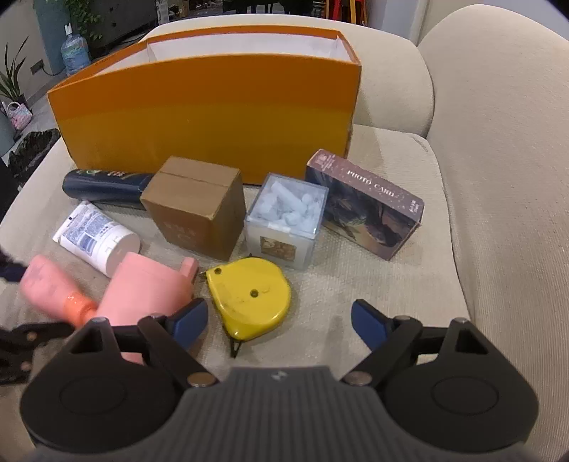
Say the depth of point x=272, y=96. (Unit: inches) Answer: I'd estimate 6.3 in.
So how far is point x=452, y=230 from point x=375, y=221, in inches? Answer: About 5.7 in.
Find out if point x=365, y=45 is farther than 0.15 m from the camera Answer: yes
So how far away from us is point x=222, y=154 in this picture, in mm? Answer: 201 mm or so.
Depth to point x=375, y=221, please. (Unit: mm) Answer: Maybe 176 mm.
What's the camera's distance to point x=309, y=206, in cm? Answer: About 16.6 cm from the camera.
